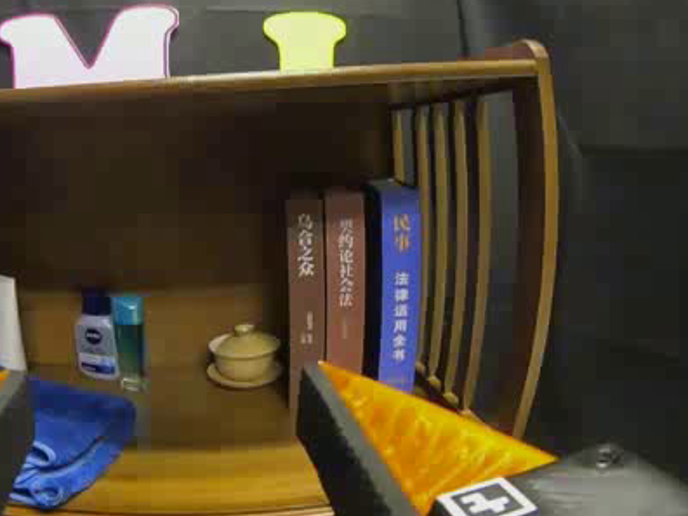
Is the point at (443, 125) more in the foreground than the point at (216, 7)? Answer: yes
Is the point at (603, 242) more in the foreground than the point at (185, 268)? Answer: no
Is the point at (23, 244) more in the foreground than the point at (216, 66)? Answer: yes
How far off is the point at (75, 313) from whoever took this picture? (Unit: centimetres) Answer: 68cm
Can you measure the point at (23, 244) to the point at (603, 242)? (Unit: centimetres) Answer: 93cm
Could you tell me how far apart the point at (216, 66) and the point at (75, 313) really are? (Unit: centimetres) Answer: 58cm
